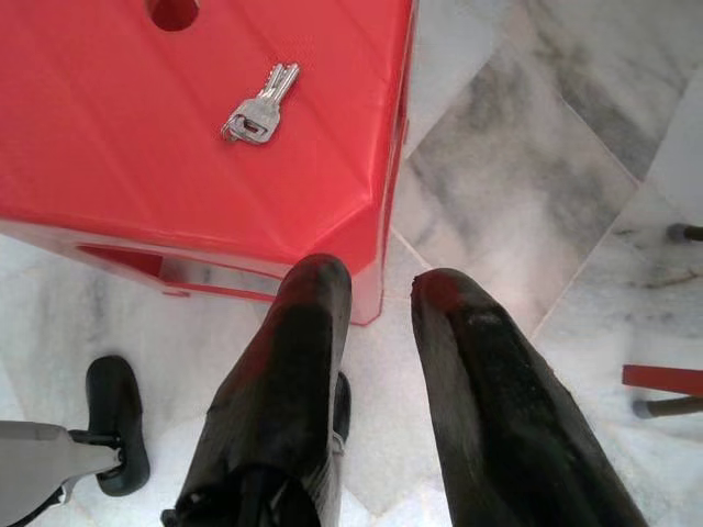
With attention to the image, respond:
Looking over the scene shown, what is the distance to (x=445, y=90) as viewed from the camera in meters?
0.707

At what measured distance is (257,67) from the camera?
24.9cm

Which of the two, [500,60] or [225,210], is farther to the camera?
[500,60]

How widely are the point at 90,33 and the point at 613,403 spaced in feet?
2.457

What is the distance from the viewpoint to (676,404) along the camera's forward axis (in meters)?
0.580

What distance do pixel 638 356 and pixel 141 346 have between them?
73.7 cm

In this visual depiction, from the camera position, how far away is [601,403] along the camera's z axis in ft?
2.127

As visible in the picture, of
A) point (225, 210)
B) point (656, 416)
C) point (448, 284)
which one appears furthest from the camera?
point (656, 416)

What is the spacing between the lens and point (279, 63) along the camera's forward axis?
250mm

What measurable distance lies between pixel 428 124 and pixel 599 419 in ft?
1.678

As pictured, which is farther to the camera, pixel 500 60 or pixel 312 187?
pixel 500 60

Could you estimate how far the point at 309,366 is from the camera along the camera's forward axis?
0.207ft

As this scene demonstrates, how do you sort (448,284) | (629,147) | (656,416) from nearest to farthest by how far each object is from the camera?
(448,284) → (656,416) → (629,147)

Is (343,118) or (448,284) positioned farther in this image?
(343,118)

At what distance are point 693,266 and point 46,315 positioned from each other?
979 millimetres

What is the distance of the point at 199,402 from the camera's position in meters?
0.645

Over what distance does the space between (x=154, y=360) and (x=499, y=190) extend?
57.9cm

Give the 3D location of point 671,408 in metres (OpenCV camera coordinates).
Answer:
(0.432, 0.200, 0.589)

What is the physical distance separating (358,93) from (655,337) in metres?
0.646

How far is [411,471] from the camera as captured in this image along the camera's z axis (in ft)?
2.079

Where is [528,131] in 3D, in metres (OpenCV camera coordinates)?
(0.286, -0.203, 0.699)

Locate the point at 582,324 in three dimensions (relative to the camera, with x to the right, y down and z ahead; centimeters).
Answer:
(35.2, 9.8, 66.2)

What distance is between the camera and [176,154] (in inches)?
9.57
